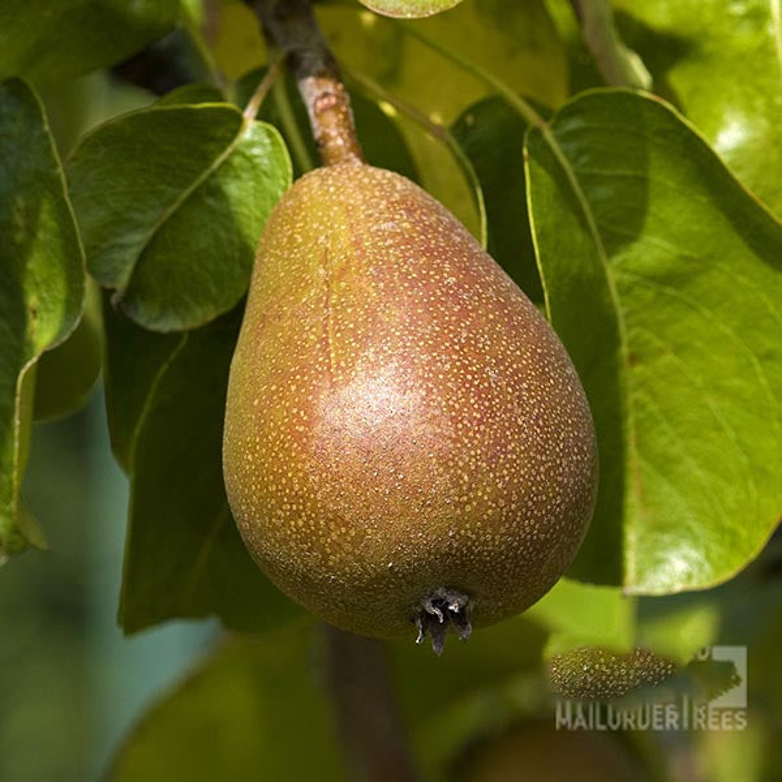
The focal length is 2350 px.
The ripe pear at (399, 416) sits 37cm from the camera.
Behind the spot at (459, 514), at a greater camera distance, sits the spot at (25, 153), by 6cm.
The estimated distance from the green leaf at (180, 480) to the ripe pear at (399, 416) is 9cm.
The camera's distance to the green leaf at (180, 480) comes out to 46cm.
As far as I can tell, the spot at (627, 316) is 45cm from the camera.
